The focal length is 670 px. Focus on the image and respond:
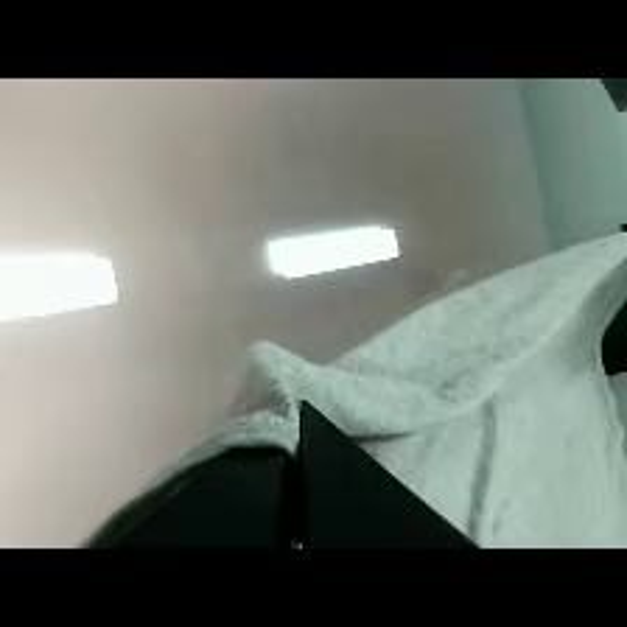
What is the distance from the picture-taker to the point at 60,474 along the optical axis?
8.71 inches
